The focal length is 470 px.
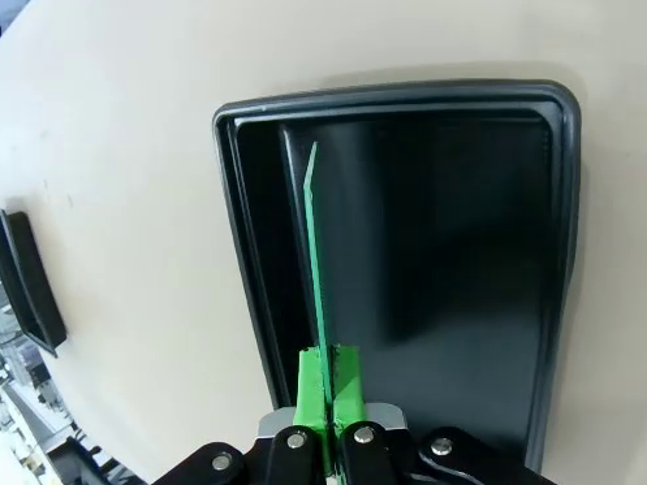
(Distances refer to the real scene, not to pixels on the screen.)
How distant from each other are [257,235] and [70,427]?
260.1 cm

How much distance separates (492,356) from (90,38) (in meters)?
0.31

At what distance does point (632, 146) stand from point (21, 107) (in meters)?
0.48

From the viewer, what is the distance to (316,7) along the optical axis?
170mm

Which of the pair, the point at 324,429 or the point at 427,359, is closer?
the point at 324,429

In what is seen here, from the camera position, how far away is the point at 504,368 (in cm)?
17.4

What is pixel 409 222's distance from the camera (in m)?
0.18

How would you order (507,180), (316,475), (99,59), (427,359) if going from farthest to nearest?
1. (99,59)
2. (427,359)
3. (507,180)
4. (316,475)

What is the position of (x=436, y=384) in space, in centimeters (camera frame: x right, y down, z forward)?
(5.0, 6.3, 19.9)

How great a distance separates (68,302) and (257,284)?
360 mm

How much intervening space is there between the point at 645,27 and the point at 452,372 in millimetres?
154

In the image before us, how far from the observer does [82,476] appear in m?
2.63

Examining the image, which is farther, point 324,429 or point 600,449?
point 600,449

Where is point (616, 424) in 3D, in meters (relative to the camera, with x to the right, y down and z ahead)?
(0.117, 0.074, 0.153)

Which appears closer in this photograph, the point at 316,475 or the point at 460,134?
the point at 316,475

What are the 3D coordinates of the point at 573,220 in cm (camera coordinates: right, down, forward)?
(6.9, -0.7, 11.7)

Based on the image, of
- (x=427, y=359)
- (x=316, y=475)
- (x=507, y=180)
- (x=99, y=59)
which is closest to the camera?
(x=316, y=475)

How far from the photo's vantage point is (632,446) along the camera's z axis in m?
0.15

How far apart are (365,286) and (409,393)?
57 mm

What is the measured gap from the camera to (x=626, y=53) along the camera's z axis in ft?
0.37

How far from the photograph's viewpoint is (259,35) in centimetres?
19.2

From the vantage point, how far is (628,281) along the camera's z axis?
0.446 feet

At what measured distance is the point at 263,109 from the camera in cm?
16.6
